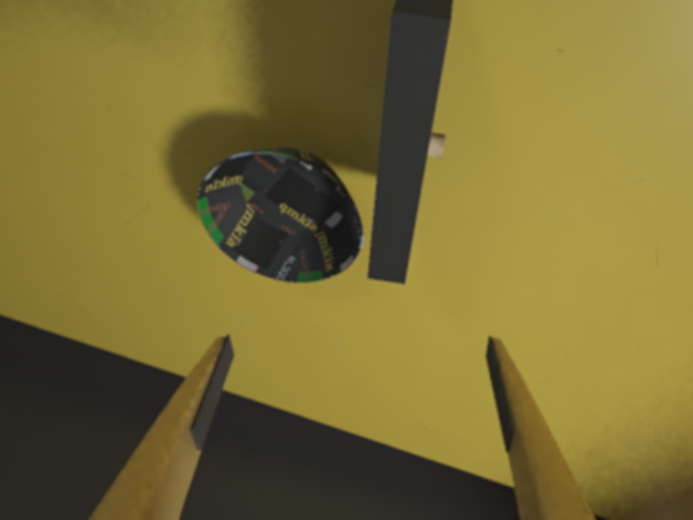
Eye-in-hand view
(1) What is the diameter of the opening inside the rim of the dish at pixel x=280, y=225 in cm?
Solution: 10.7 cm.
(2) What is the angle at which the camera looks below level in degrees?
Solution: 44 deg.
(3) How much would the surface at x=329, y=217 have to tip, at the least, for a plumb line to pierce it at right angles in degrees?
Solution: 1 deg.
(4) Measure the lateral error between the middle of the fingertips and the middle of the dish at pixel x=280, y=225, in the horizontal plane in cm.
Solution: 10.9 cm.
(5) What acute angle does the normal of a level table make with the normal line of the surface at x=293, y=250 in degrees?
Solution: 61 deg.
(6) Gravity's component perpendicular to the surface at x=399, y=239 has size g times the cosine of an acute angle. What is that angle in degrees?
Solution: 0 deg.
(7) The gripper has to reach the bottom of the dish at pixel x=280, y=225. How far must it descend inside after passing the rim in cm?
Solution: 3.3 cm.
